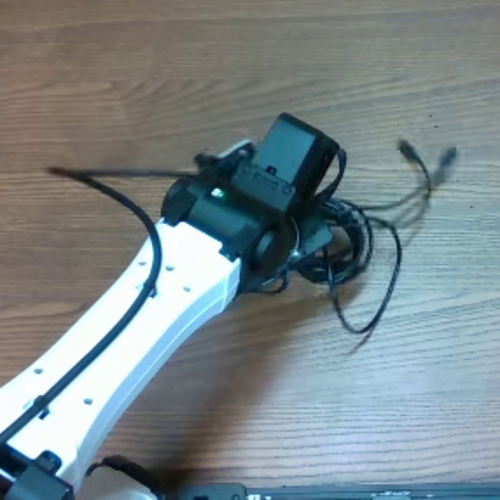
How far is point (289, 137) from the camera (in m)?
0.611
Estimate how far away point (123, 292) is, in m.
0.489
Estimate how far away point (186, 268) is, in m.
0.509
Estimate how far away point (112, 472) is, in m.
0.664
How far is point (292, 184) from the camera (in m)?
0.616
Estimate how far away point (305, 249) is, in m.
0.725
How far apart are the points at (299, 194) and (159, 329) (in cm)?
18.6
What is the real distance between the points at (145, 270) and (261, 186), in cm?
13.3
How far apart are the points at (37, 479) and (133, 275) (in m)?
0.137
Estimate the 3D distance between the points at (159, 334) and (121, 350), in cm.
2.6
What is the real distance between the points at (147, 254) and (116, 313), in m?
0.049
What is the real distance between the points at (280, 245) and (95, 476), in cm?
24.7
